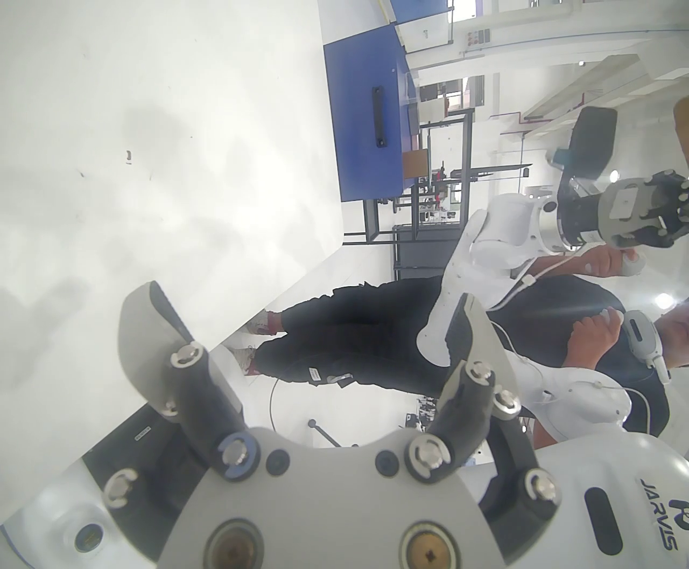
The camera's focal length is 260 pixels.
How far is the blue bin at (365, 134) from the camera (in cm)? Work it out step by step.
Actual size: about 40.4 cm
Edge pixels: (365, 31), (384, 197)
Apparent size = sqrt((384 - 365)^2 + (197 - 31)^2) = 167 px
Depth = focal length * actual size / apparent size = 260 * 40.4 / 167 = 62.9 cm
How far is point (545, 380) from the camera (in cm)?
45.0
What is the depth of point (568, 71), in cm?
472.0
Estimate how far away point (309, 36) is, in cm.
50.1
